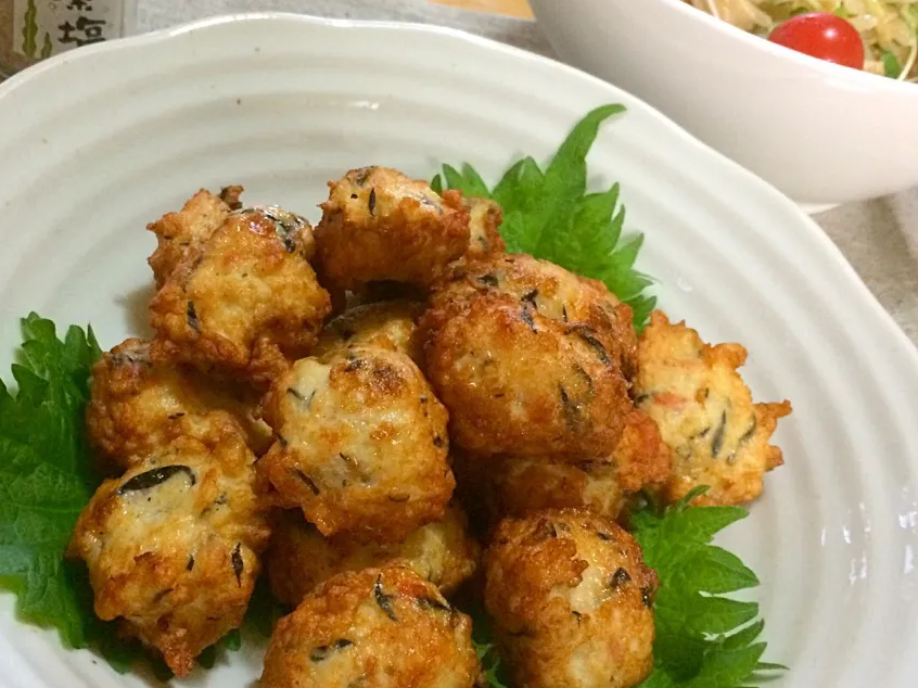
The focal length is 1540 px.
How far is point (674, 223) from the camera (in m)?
0.408
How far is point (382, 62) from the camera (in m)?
0.408
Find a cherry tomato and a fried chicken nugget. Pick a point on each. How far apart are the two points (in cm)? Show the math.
Cherry tomato: pixel (821, 38), depth ≈ 45.9 cm
Fried chicken nugget: pixel (175, 547), depth ≈ 30.5 cm
Difference in the image plane ≈ 21.5 cm
Depth difference = 45.9 − 30.5 = 15.4 cm
Distance = √(difference in the image plane² + depth difference²) = √(21.5² + 15.4²) = 26.4 cm
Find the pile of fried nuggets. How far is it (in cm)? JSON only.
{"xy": [400, 466], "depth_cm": 30.7}
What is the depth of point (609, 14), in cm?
43.9
